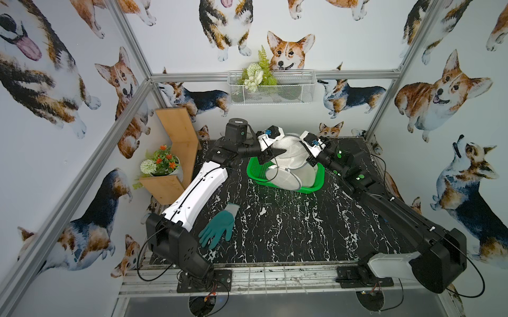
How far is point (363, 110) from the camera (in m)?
1.130
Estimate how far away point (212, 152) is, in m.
0.565
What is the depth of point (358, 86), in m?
1.024
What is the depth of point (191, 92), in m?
1.035
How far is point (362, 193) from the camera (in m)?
0.540
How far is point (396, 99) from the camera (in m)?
1.020
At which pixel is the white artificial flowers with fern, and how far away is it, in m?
(255, 75), 0.807 m
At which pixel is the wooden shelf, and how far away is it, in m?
(179, 126), 1.050 m
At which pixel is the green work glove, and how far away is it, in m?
(221, 221), 0.911 m
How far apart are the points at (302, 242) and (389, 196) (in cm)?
45.9
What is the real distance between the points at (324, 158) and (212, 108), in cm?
73.0
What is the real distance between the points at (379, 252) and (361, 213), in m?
0.273
